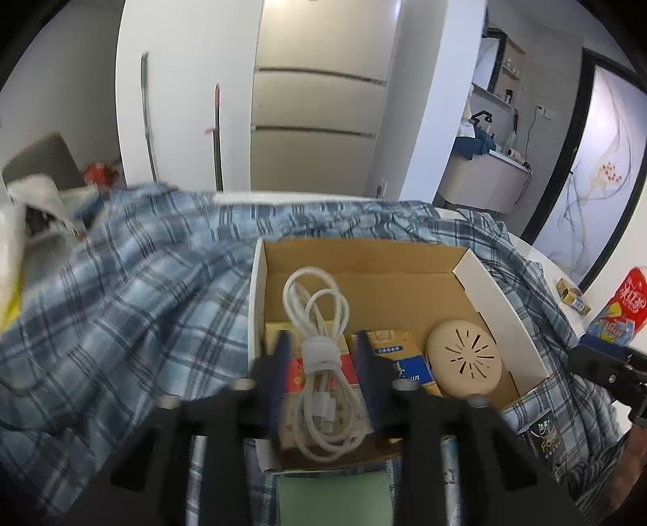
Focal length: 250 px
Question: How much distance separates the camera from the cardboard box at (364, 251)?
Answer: 24.4cm.

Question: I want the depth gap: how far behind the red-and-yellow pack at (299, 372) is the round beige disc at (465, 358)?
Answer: 4.0cm.

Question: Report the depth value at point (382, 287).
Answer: 25.0cm.

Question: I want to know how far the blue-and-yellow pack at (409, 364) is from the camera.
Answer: 16.9cm.

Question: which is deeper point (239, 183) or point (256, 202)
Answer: Point (239, 183).

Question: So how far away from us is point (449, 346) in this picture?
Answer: 18.7cm.

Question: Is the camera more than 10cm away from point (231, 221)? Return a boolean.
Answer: True

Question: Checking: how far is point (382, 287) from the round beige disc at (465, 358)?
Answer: 11.1cm.

